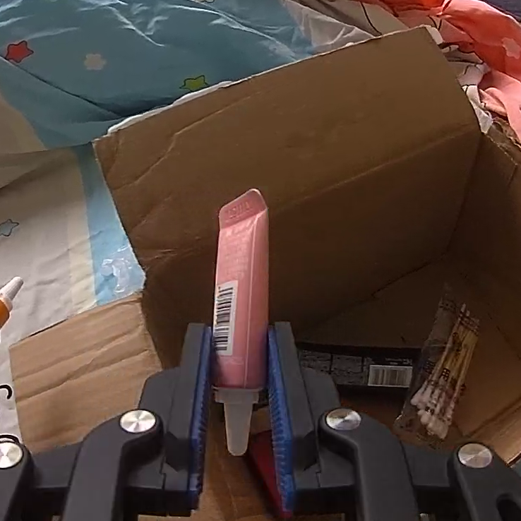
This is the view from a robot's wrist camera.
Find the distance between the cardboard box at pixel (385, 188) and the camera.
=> 256 mm.
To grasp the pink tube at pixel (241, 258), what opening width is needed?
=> 15 mm.
